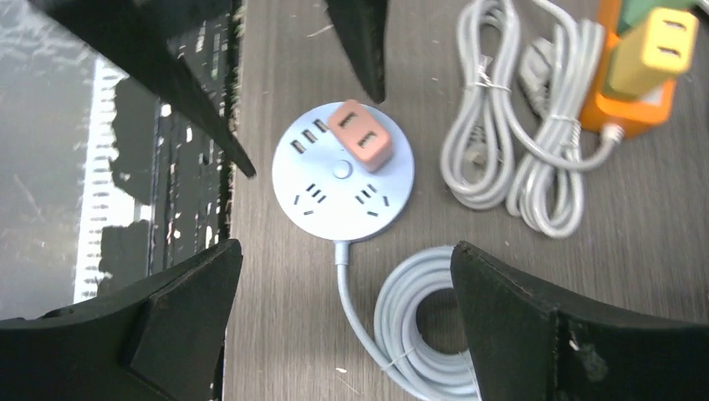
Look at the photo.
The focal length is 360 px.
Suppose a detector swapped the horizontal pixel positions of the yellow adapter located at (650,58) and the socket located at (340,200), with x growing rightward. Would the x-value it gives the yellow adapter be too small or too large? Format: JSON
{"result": "too small"}
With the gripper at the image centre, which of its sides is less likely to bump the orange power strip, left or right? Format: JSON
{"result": "left"}
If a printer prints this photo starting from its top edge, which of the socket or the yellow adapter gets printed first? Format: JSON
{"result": "the yellow adapter"}
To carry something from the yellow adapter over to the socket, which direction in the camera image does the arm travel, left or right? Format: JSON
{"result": "left"}
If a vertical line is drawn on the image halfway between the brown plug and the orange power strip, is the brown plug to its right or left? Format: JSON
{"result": "left"}
